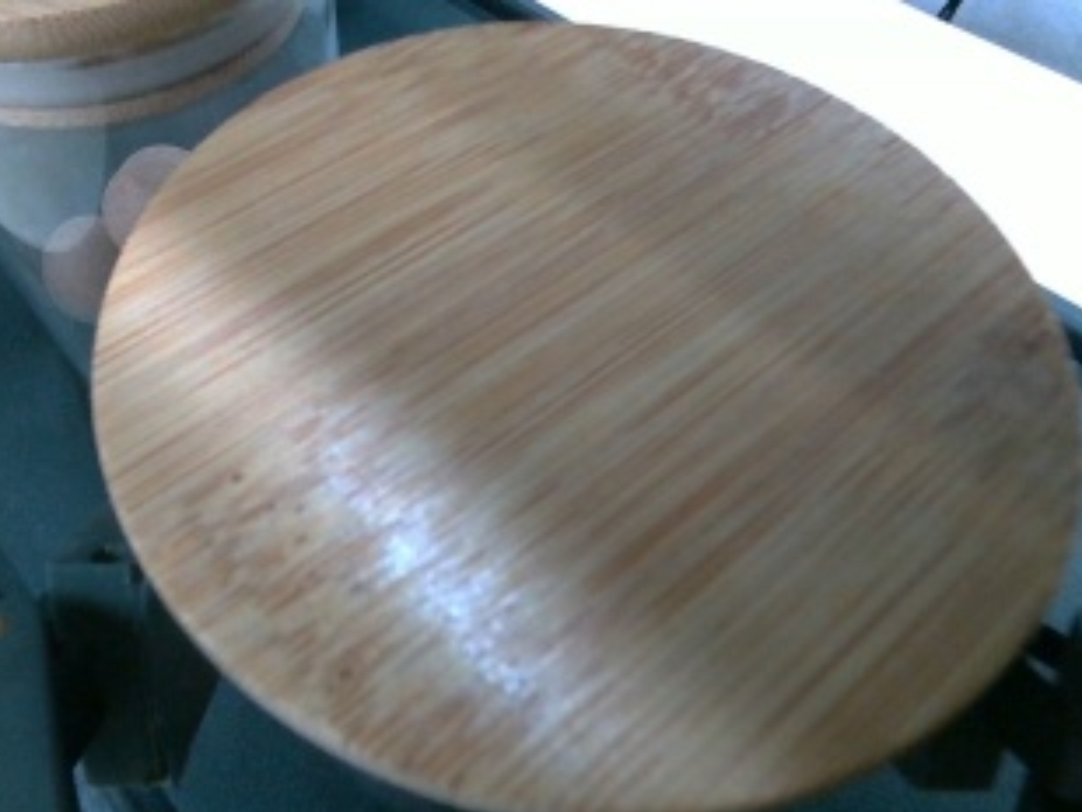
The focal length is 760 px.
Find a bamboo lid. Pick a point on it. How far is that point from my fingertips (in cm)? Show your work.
Where the fingertips would meet: pixel (496, 477), depth ≈ 11.2 cm
Bamboo lid: pixel (590, 421), depth ≈ 4.6 cm
Ahead = object depth - fingertip depth = 4.6 - 11.2 = -6.6 cm
Right of the fingertips ≈ 0.0 cm
Down from the fingertips ≈ -0.8 cm
Straight-line distance = √(ahead² + right² + down²) = √((-6.6)² + 0.0² + (-0.8)²) = 6.6 cm
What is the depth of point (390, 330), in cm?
5.0
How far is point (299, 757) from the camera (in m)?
0.11
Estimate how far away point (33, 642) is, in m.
0.07
